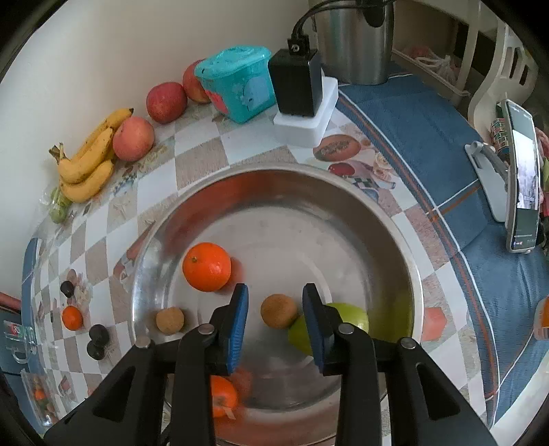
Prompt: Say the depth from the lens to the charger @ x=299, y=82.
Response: 147 mm

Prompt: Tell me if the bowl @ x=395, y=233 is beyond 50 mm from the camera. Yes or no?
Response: yes

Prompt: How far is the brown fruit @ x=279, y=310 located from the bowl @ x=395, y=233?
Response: 95 mm

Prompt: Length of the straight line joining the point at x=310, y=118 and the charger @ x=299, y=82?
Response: 45 mm

